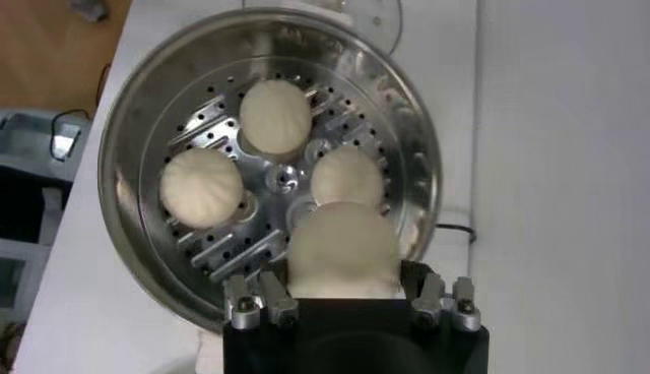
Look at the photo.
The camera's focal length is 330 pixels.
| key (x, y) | not found |
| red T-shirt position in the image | red T-shirt not visible |
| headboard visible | false |
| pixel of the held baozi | <343, 249> |
